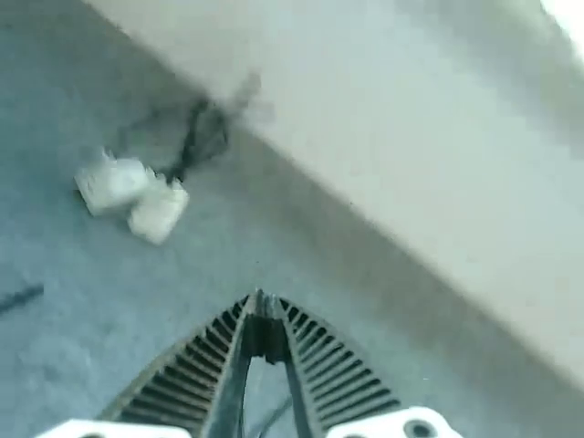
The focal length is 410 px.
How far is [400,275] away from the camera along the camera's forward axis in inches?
16.53

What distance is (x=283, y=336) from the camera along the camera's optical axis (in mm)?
112

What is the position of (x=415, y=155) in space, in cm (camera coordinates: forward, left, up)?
(38.8, -10.5, 6.0)

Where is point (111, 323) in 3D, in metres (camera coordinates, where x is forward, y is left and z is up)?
(0.277, 0.129, -0.070)

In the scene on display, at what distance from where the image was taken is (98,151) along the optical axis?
0.326m

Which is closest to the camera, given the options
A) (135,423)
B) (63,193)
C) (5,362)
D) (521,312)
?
(135,423)

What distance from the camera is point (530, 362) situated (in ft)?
1.487

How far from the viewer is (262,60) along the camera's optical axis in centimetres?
39.8

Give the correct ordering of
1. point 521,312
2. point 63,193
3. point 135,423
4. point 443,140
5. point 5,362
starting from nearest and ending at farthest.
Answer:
point 135,423, point 5,362, point 63,193, point 443,140, point 521,312

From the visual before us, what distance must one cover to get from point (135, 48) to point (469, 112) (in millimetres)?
308

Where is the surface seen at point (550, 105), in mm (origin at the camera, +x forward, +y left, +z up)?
(313, -187, 87)

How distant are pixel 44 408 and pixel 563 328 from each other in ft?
1.556

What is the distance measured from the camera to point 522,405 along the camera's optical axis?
417 mm

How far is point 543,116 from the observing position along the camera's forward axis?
12.56 inches

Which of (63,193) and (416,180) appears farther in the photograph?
(416,180)

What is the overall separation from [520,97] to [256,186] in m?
0.228

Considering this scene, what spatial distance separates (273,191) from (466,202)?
185mm

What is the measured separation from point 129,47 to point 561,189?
1.328ft

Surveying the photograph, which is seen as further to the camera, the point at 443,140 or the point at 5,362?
the point at 443,140

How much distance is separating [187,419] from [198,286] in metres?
0.243

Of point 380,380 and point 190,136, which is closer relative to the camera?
point 380,380

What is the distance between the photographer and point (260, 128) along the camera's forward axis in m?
0.421

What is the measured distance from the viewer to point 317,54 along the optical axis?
368mm
